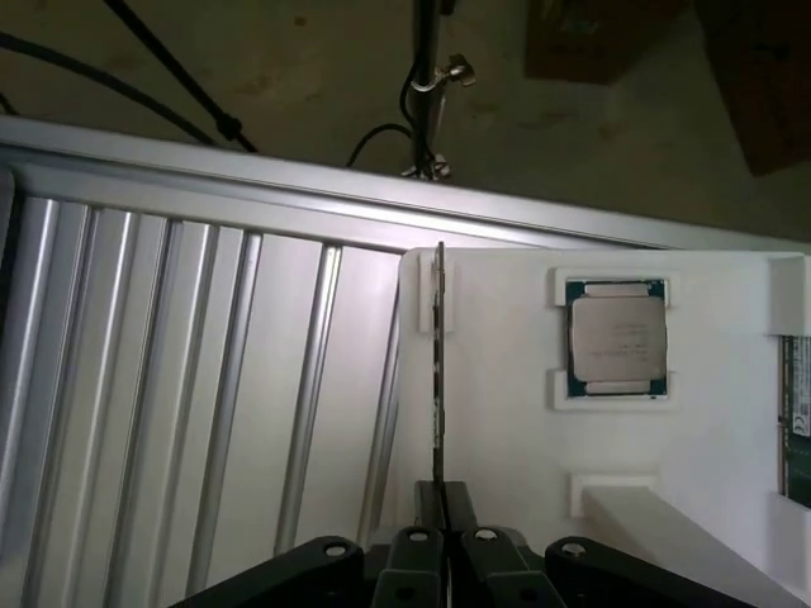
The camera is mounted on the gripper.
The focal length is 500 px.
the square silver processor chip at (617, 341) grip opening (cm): 4
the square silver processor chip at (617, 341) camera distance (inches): 9
